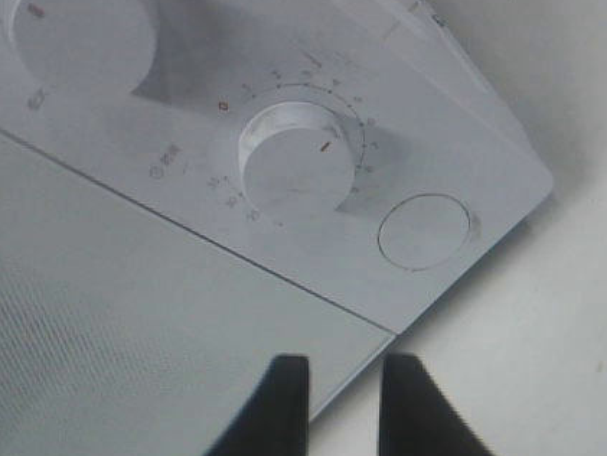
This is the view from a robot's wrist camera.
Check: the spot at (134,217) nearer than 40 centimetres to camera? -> yes
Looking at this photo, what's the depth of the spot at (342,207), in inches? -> 10.0 inches
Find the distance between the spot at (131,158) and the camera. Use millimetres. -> 236 millimetres
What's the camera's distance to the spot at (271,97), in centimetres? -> 22.8 centimetres
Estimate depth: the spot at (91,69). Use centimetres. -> 20.1 centimetres
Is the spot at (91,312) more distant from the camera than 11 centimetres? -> yes
